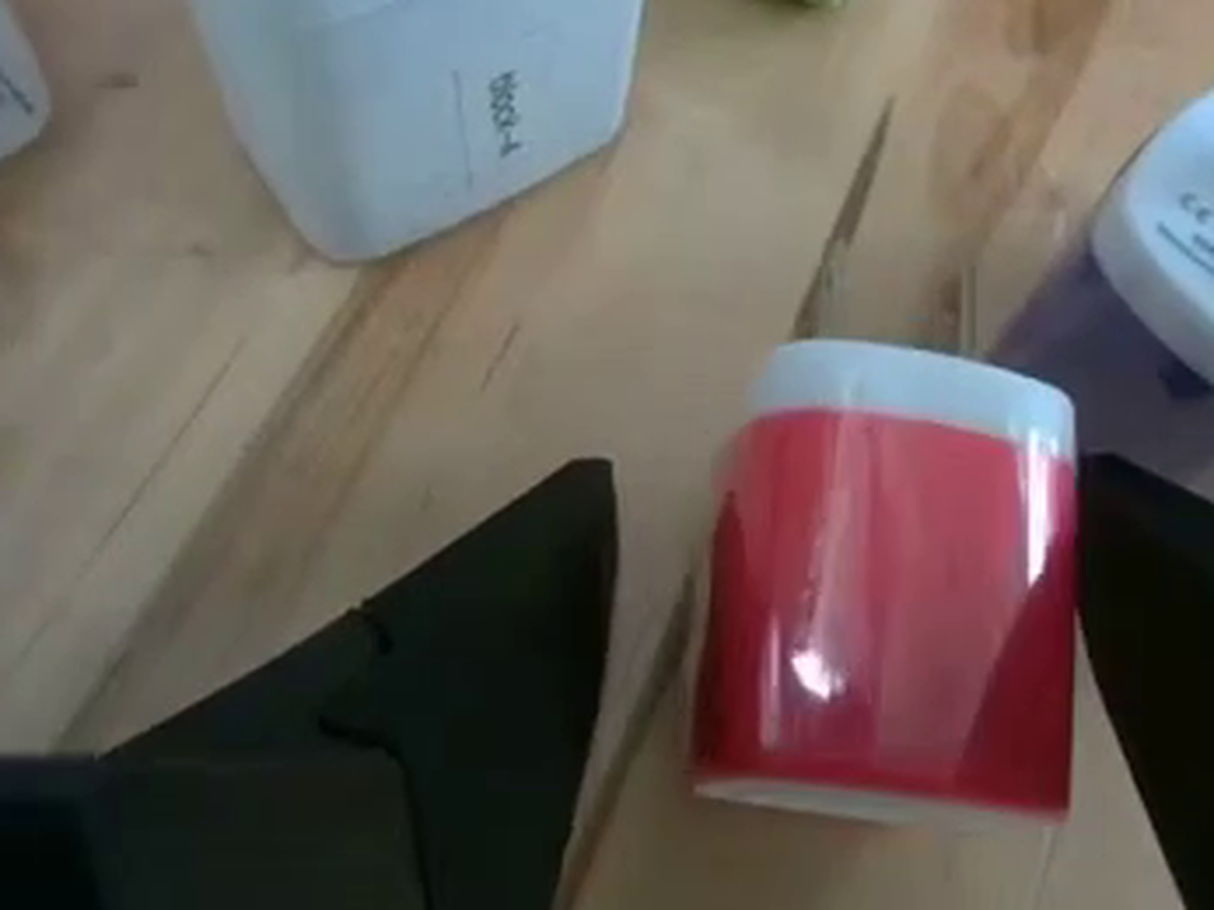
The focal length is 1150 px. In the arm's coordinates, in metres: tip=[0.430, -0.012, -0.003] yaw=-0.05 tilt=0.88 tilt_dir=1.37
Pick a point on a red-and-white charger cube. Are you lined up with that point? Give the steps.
Red-and-white charger cube: at (890, 575)
Going straight down, the gripper lands at: (875, 522)
Gap right in the image ≈ -0.004 m
Gap up in the image ≈ -0.010 m
Image right, in the arm's axes = (cos(yaw), sin(yaw)) = (cos(-0.05), sin(-0.05)) = (0.999, -0.050)
Image up, in the arm's axes = (-sin(yaw), cos(yaw)) = (0.050, 0.999)
Move = gap right × image right + gap up × image up = -0.004 × (0.999, -0.050) + (-0.010) × (0.050, 0.999) = (-0.004, -0.010) m
New position = tip + move = (0.430, -0.012) + (-0.004, -0.010) = (0.426, -0.022) m
Length of the move = √((-0.004)² + (-0.010)²) = 0.011 m
Lined up (within 0.02 m)? 0.011 < 0.02, so yes
